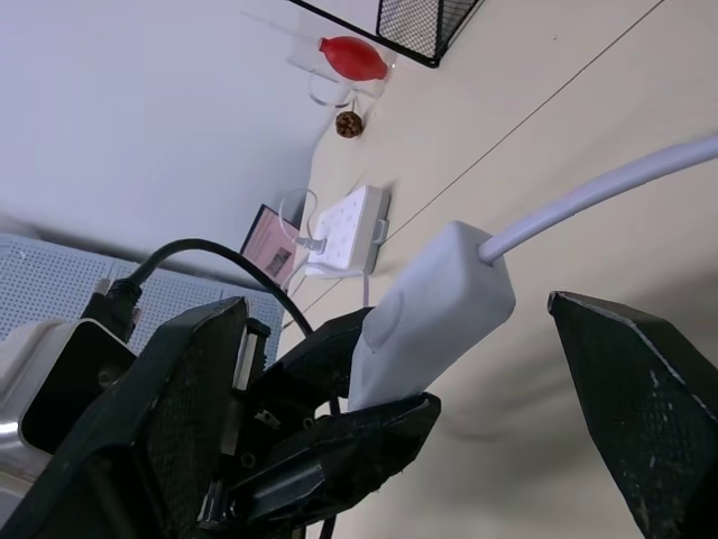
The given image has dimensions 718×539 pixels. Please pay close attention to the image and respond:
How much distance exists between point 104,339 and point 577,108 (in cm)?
24.2

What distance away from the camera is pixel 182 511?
6.6cm

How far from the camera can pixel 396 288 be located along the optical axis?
4.22 inches

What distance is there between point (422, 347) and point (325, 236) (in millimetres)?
422

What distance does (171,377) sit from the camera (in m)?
0.06

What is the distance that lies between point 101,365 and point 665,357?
150 millimetres

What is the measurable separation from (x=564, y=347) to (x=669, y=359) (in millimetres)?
30

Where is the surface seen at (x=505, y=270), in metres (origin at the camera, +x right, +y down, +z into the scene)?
(0.031, 0.000, 0.090)

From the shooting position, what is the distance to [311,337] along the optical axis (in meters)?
0.15

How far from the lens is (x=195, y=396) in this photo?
0.07 meters

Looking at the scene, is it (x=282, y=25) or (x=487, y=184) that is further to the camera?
(x=282, y=25)

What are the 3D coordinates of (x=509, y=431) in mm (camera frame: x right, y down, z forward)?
(75, 78, 210)

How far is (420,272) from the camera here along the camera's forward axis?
100 mm

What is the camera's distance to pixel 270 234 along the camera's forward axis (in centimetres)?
91.6

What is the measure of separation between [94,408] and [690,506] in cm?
8.3

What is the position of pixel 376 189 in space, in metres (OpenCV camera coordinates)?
(0.022, -0.078, 0.431)

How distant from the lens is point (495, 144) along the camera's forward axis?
0.29 metres

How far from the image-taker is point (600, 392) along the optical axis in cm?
8.1

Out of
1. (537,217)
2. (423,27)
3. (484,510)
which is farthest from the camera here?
(423,27)

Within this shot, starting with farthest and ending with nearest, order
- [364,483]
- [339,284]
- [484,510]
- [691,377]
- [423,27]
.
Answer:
1. [339,284]
2. [423,27]
3. [484,510]
4. [364,483]
5. [691,377]

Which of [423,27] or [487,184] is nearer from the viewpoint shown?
[487,184]

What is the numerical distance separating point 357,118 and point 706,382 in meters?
0.57

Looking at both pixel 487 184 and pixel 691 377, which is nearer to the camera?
pixel 691 377
